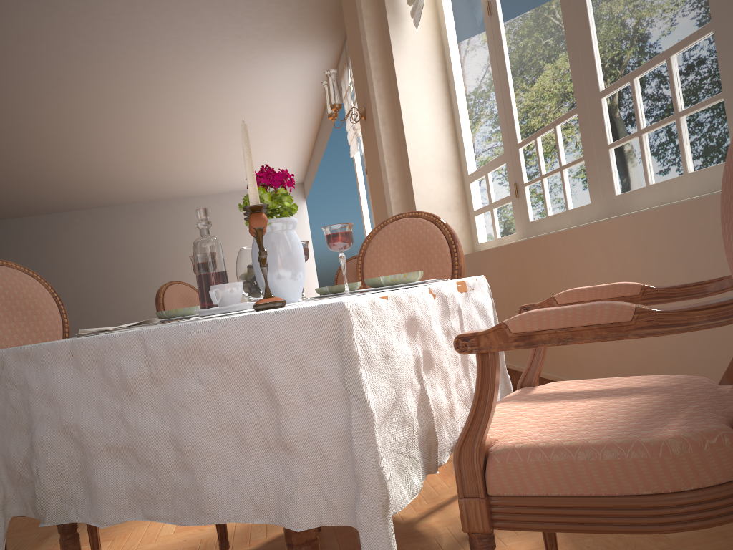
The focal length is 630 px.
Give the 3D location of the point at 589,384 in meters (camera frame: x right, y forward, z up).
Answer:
(0.45, 1.27, -0.20)

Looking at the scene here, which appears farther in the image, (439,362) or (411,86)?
(411,86)

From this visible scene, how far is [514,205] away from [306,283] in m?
15.4

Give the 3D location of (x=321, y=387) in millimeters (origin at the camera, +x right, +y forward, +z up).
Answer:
(-61, 868, -143)

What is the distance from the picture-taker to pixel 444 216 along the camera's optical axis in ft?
13.9

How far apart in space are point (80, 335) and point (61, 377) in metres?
18.2

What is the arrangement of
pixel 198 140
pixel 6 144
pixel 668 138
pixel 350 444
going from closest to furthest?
pixel 350 444 < pixel 668 138 < pixel 6 144 < pixel 198 140

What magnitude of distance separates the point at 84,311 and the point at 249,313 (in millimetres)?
18352

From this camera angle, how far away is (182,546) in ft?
6.28

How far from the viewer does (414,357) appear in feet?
3.42

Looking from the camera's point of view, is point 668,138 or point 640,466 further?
point 668,138

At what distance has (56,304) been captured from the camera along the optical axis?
1.89m

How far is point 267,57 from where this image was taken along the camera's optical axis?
28.5 feet

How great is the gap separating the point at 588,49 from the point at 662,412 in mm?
1972

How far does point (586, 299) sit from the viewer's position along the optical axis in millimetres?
1310

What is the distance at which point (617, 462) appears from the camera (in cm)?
86

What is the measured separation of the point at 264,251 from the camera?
1055 mm

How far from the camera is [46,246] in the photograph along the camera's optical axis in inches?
693

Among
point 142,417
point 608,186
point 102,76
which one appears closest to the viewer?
point 142,417

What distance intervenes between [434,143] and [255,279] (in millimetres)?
3089

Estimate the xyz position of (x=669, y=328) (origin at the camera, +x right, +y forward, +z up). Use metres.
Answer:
(0.39, 0.82, -0.06)

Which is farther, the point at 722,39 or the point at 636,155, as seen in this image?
the point at 636,155

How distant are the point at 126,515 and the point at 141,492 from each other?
0.18 feet
